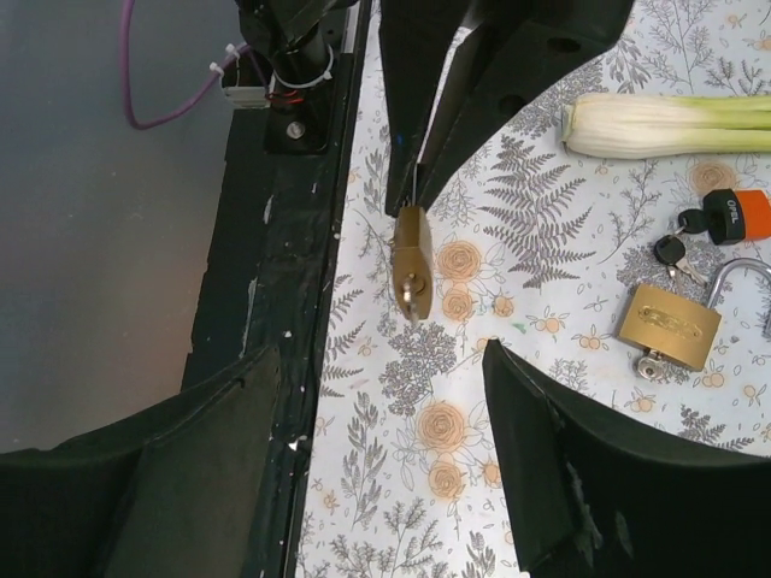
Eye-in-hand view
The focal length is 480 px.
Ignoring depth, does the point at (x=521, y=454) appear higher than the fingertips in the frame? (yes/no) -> No
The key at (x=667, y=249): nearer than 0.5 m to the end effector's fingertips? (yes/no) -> Yes
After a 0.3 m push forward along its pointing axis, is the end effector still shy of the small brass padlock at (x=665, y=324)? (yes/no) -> No
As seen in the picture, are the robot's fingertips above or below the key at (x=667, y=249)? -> Below
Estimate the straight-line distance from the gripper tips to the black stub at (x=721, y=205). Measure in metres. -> 0.380 m
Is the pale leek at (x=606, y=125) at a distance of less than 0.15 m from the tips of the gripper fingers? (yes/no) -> No
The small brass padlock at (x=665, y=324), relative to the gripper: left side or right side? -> Right
